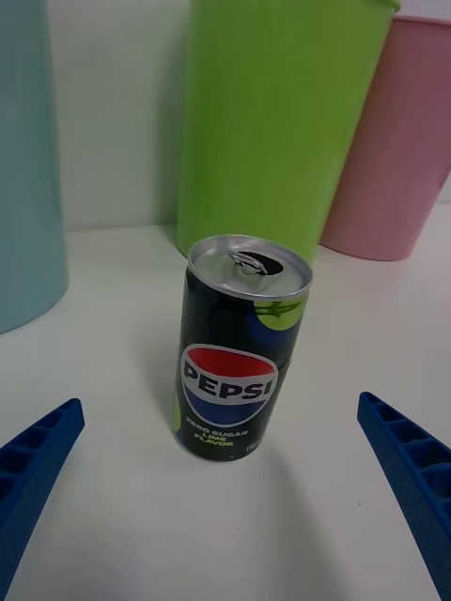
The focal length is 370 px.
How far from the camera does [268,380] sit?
0.524ft

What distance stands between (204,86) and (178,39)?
0.095 metres

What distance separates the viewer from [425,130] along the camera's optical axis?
35.5 centimetres

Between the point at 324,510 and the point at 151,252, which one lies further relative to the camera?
the point at 151,252

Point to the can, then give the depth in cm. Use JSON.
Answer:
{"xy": [241, 348], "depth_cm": 14.5}

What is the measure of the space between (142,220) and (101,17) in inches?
7.26

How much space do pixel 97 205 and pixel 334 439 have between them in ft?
1.050

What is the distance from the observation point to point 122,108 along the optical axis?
347mm

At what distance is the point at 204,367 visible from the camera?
0.155 metres

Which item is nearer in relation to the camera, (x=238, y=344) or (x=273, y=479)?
(x=238, y=344)

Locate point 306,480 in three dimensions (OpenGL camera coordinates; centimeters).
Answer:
(4.2, -9.0, -18.6)

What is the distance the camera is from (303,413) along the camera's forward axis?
0.735 feet

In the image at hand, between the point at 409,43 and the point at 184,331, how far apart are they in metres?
0.336

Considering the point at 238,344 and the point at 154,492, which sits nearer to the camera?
the point at 238,344

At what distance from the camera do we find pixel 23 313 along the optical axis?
0.251 m

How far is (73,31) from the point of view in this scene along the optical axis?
299mm

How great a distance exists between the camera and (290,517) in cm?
16.8

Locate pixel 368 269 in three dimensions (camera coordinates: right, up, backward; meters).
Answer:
(0.162, 0.036, -0.412)
